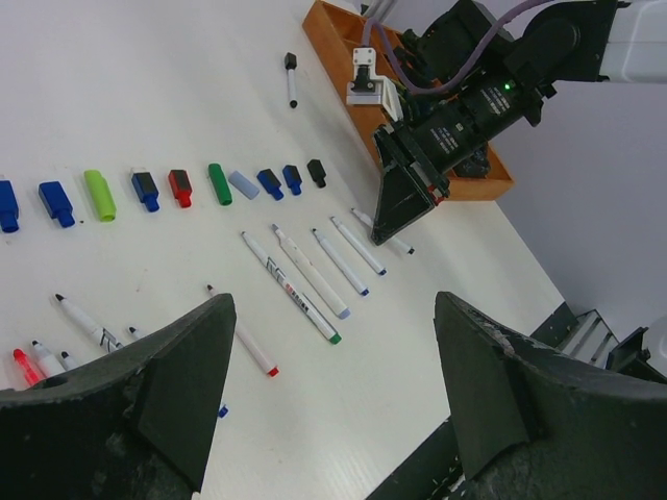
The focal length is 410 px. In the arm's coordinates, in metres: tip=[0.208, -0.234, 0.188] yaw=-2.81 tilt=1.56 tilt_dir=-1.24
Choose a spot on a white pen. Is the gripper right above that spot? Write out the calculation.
White pen: pixel (309, 309)
Where the gripper would land: (190, 424)
Gap right in the image ≈ 0.078 m
Gap up in the image ≈ 0.106 m
Image right, in the arm's axes = (cos(yaw), sin(yaw)) = (cos(-2.81), sin(-2.81)) = (-0.946, -0.326)
Image up, in the arm's axes = (-sin(yaw), cos(yaw)) = (0.326, -0.946)
Move = gap right × image right + gap up × image up = 0.078 × (-0.946, -0.326) + 0.106 × (0.326, -0.946) = (-0.039, -0.126) m
Target = tip + move = (0.208, -0.234) + (-0.039, -0.126) = (0.169, -0.360) m
Distance to move = √((-0.039)² + (-0.126)²) = 0.132 m
Lined up (within 0.02 m)? 0.132 ≥ 0.02, so no
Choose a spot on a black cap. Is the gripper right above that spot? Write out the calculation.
Black cap: pixel (316, 169)
Where the gripper would land: (190, 424)
Gap right in the image ≈ 0.074 m
Gap up in the image ≈ 0.285 m
Image right, in the arm's axes = (cos(yaw), sin(yaw)) = (cos(-2.81), sin(-2.81)) = (-0.946, -0.326)
Image up, in the arm's axes = (-sin(yaw), cos(yaw)) = (0.326, -0.946)
Move = gap right × image right + gap up × image up = 0.074 × (-0.946, -0.326) + 0.285 × (0.326, -0.946) = (0.023, -0.294) m
Target = tip + move = (0.208, -0.234) + (0.023, -0.294) = (0.231, -0.528) m
Distance to move = √(0.023² + (-0.294)²) = 0.295 m
Lined up (within 0.02 m)? 0.295 ≥ 0.02, so no
